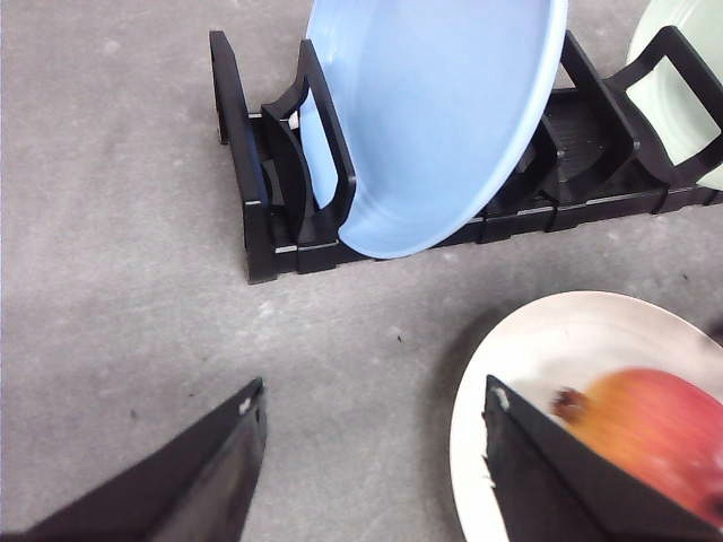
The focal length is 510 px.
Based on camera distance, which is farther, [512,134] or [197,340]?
[197,340]

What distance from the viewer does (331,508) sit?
0.845 feet

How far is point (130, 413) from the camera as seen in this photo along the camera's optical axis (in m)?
0.260

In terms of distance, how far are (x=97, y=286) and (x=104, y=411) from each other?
71 mm

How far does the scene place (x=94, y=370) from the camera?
26.7 cm

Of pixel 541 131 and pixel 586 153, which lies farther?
pixel 586 153

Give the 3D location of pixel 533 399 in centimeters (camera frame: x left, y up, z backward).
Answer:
(-9.3, -7.6, -30.4)

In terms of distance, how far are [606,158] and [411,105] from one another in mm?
135

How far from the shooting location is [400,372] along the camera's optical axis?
298mm

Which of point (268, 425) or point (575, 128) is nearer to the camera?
point (268, 425)

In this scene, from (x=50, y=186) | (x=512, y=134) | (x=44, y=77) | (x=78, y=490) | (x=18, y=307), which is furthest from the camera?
(x=44, y=77)

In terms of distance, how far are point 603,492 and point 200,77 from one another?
1.245ft

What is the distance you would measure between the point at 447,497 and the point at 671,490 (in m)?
0.111

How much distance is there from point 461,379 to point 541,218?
0.417 feet

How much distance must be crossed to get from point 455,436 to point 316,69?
8.41 inches

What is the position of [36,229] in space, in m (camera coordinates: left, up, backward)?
(0.195, 0.023, -0.297)

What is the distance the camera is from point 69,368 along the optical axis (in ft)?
0.869

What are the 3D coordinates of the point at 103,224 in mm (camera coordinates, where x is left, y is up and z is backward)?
(162, 28, -306)

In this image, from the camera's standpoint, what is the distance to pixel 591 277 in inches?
14.00

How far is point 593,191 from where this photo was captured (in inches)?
13.71

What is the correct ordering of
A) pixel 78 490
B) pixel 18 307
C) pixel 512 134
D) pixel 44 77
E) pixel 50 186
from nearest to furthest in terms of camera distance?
1. pixel 512 134
2. pixel 78 490
3. pixel 18 307
4. pixel 50 186
5. pixel 44 77

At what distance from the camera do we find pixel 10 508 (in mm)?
232

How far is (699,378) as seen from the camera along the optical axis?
319 mm
